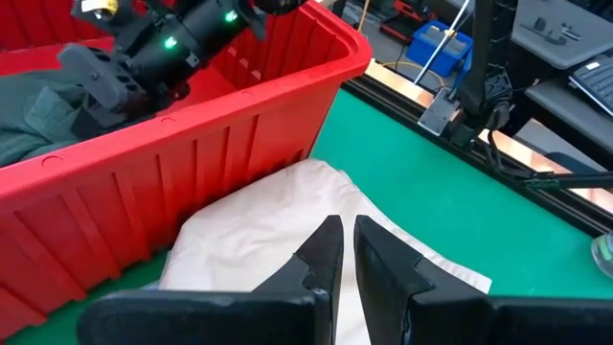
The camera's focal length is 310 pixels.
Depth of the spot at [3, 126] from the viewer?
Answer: About 306 mm from the camera.
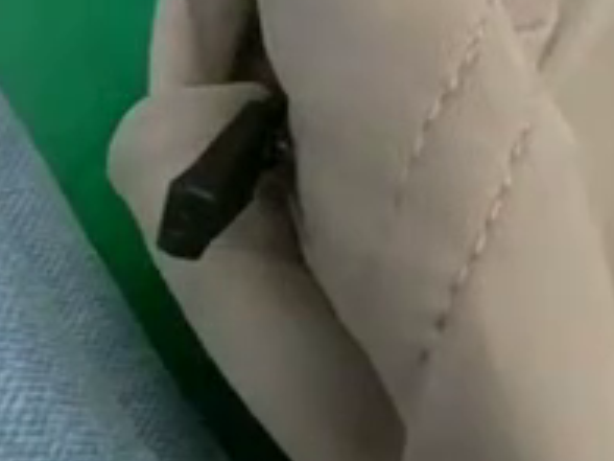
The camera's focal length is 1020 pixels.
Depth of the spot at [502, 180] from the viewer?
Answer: About 99 mm from the camera.
